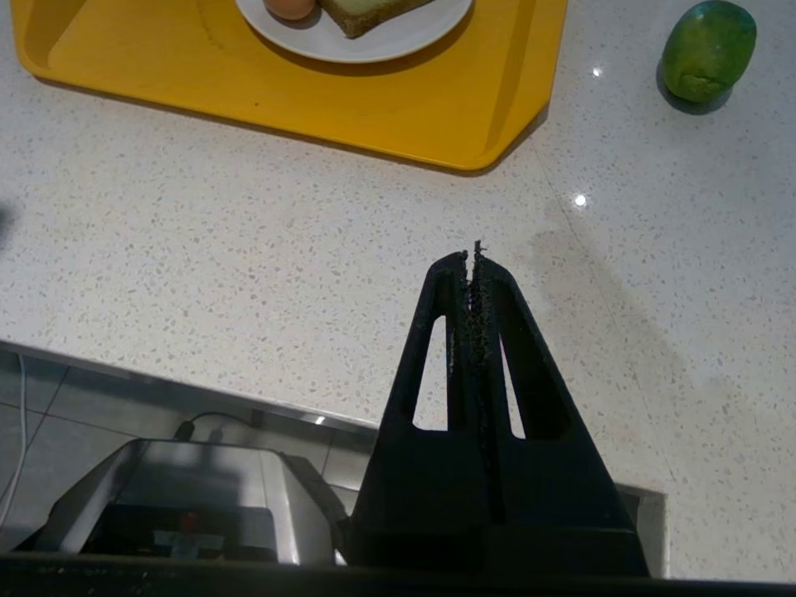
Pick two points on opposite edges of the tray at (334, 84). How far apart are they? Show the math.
Physical size ≈ 36.0 cm
Edges: (71, 84), (551, 84)
Apparent size = 551 - 71 = 480 px
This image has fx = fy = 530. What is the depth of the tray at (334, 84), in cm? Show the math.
Depth = focal length · physical size / apparent size = 530 · 36.0 / 480 = 39.8 cm
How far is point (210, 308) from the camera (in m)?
0.344
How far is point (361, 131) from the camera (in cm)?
40.2
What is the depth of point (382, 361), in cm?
33.5
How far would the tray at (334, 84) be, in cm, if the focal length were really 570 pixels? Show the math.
Depth = focal length · physical size / apparent size = 570 · 36.0 / 480 = 42.8 cm
